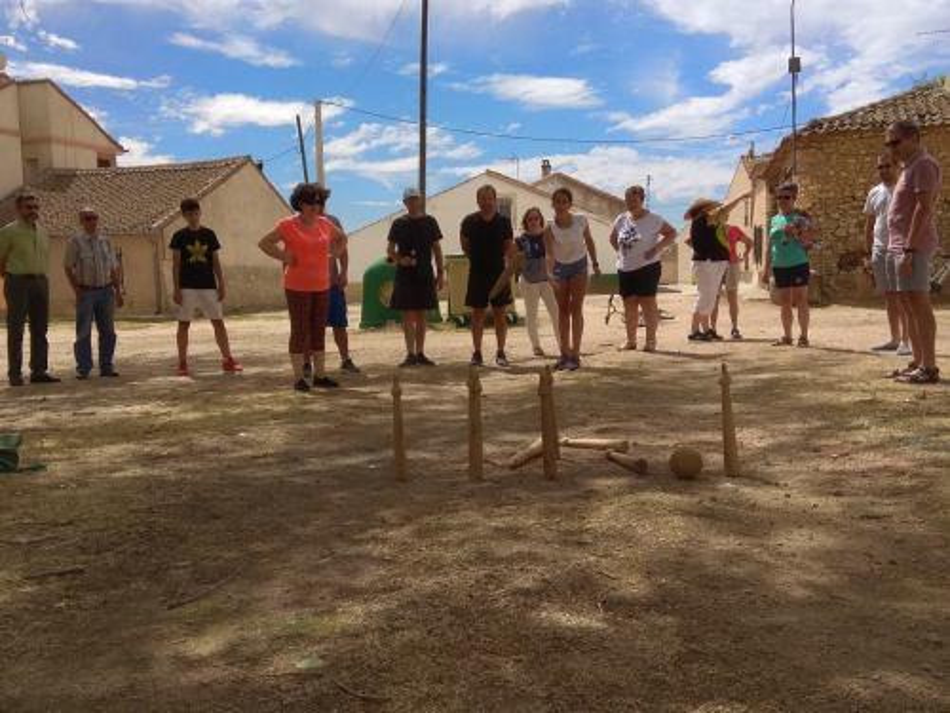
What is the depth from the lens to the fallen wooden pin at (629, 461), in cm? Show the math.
Opposite edges: (605, 458), (648, 467)
True size across the view ≈ 20.8 cm
Size in pixels = sqrt((648 - 605)^2 + (467 - 458)^2) = 44 px
Focal length ≈ 900 px
Depth = focal length * true size / size in pixels = 900 * 20.8 / 44 = 425.5 cm
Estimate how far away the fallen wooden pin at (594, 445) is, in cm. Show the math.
Opposite edges: (559, 440), (630, 446)
True size across the view ≈ 35.5 cm
Size in pixels = sqrt((630 - 559)^2 + (446 - 440)^2) = 71 px
Depth = focal length * true size / size in pixels = 900 * 35.5 / 71 = 450.0 cm
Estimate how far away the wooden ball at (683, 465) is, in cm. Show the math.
Opposite edges: (668, 463), (703, 463)
True size across the view ≈ 15.9 cm
Size in pixels = 703 - 668 = 35 px
Depth = focal length * true size / size in pixels = 900 * 15.9 / 35 = 408.9 cm
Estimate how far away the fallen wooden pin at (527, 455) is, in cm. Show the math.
Opposite edges: (508, 468), (543, 443)
True size across the view ≈ 21.2 cm
Size in pixels = sqrt((543 - 508)^2 + (468 - 443)^2) = 43 px
Depth = focal length * true size / size in pixels = 900 * 21.2 / 43 = 443.7 cm
